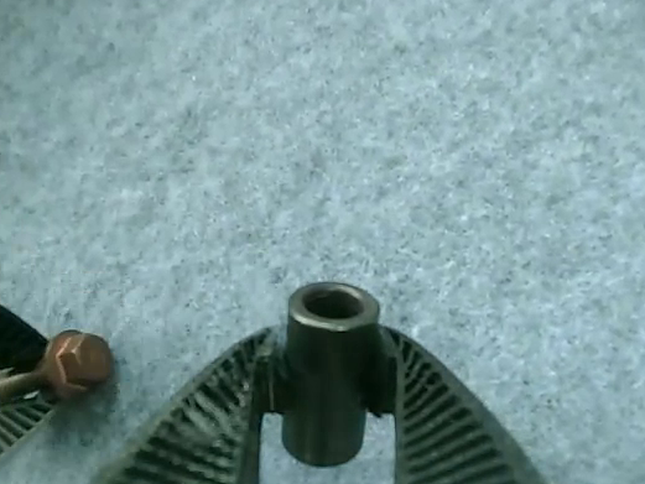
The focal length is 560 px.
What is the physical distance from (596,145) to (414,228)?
55 millimetres

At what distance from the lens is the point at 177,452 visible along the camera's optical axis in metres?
0.087

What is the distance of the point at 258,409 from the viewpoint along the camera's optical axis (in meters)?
0.102

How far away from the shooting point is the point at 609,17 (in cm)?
15.6

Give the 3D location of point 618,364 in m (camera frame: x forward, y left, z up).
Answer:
(0.132, -0.072, -0.030)

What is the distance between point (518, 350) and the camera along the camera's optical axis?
0.141 metres

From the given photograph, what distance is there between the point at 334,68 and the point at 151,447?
0.132 metres

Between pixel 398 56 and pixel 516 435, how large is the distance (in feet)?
0.382

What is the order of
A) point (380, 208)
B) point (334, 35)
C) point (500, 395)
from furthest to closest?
point (334, 35)
point (380, 208)
point (500, 395)

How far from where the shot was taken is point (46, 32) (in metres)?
0.230

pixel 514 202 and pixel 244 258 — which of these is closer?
pixel 514 202

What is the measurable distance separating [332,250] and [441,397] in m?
0.074

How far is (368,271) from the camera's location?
0.523 feet

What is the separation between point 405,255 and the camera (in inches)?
6.19

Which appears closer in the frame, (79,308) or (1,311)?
(1,311)

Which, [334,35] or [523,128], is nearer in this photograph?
[523,128]

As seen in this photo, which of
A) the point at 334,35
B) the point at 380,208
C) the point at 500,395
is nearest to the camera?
the point at 500,395

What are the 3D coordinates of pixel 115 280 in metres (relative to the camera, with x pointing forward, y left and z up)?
(0.186, 0.066, -0.012)

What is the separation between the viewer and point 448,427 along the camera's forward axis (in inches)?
3.60

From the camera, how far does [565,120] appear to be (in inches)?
6.02

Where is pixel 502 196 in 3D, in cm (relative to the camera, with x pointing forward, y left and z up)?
(15.3, -5.0, 1.3)
